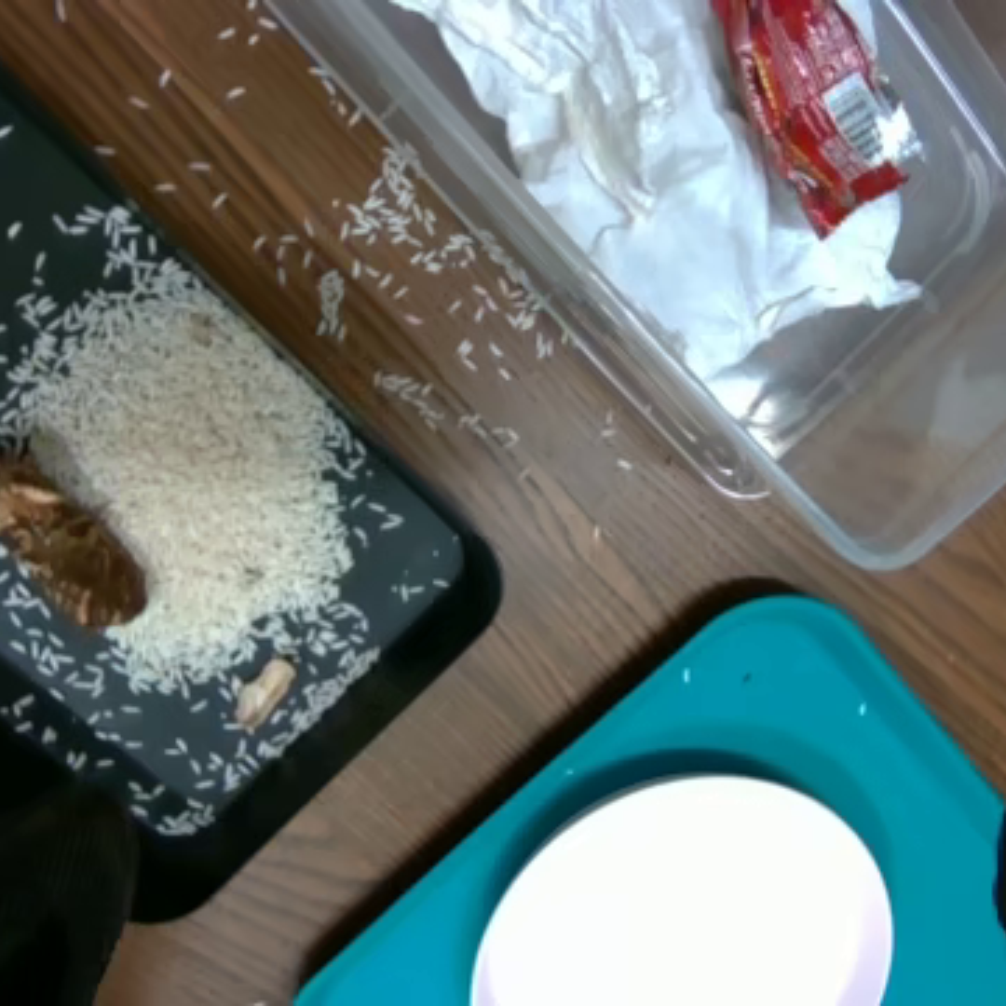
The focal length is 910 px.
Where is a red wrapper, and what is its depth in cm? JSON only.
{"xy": [825, 107], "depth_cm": 31.4}
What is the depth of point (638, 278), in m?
0.317
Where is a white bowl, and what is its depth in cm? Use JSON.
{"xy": [700, 898], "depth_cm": 39.3}
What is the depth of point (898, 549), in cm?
26.7
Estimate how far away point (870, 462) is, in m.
0.360
